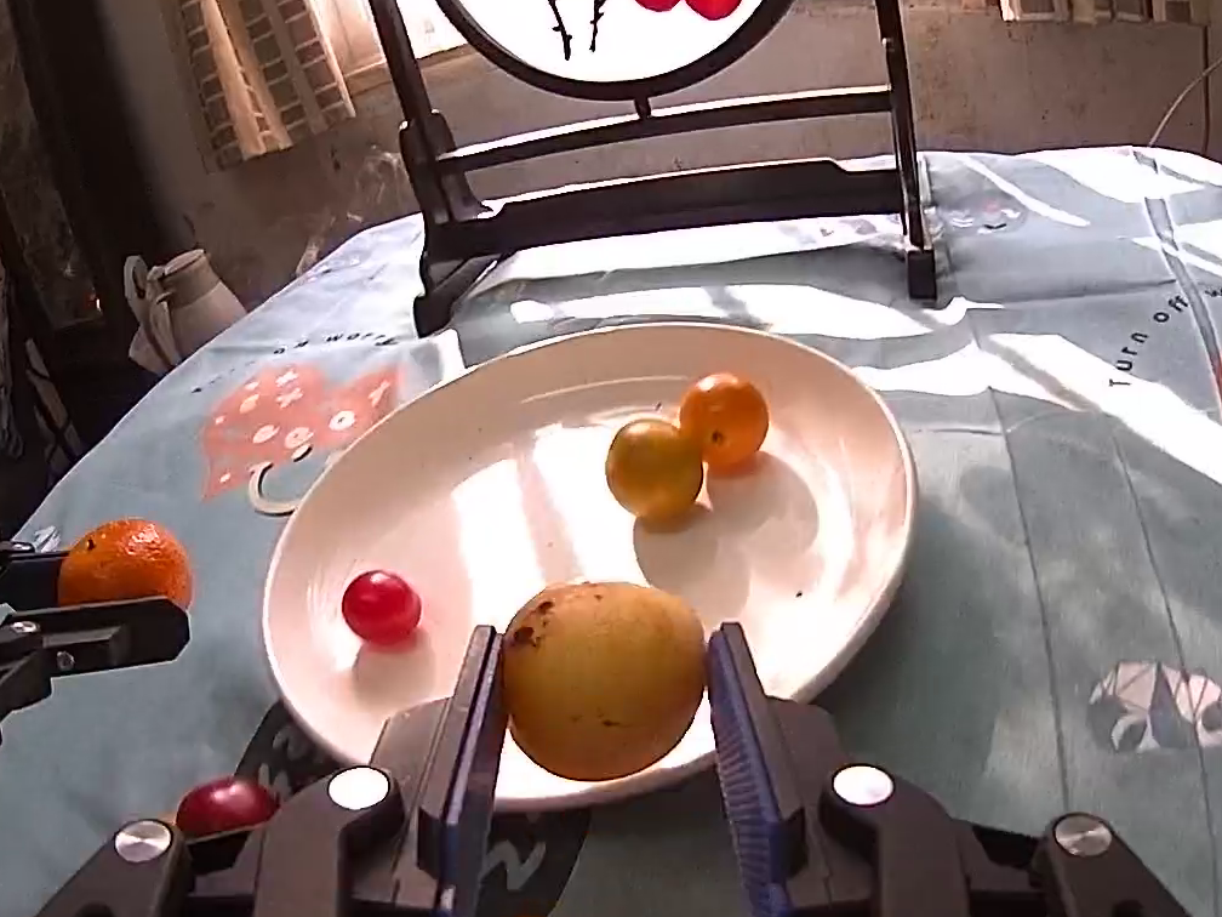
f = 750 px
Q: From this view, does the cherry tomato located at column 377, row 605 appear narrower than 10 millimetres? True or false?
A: False.
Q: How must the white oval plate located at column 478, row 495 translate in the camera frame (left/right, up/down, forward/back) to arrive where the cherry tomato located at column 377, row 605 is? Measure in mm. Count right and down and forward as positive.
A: (-25, +38, -78)
